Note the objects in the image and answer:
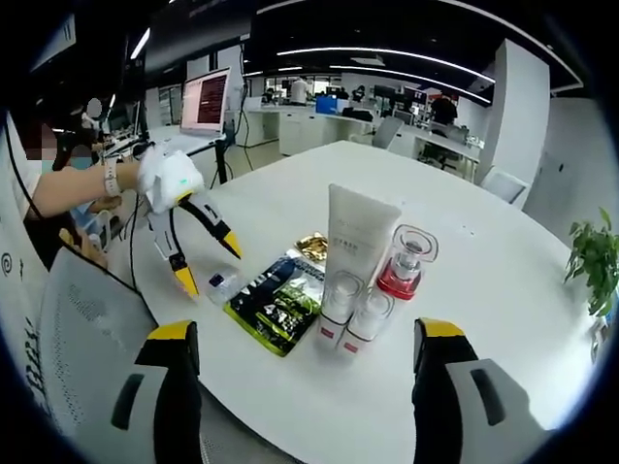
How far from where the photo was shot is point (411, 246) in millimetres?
144

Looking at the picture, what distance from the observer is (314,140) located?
8.507ft

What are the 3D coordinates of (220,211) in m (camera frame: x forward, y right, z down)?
(0.464, -0.215, -0.051)

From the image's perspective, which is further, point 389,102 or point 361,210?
point 389,102

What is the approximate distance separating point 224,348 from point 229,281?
0.112 meters

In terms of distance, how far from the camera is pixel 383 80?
428.7 centimetres

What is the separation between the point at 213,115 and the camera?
54.2cm

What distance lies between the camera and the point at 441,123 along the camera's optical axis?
8.639 feet

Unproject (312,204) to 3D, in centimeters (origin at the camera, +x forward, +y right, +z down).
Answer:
(50.2, 0.8, -6.8)

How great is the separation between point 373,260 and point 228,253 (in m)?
0.276

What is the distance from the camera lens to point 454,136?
8.348 feet

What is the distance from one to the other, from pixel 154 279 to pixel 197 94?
2.198 feet

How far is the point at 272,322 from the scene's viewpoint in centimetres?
25.2

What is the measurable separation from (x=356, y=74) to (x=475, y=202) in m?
5.838

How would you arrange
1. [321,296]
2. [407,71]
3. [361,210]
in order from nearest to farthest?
1. [361,210]
2. [321,296]
3. [407,71]

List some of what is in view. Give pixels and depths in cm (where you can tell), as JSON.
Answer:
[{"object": "potted plant", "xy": [592, 261]}, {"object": "red-collared bottle", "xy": [405, 266], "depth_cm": 15.0}, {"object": "white tube", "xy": [356, 247], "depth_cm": 16.5}, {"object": "flat pouches", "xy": [280, 299], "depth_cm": 28.2}]

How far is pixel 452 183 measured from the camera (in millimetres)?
728

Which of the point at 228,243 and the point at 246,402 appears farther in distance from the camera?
the point at 228,243
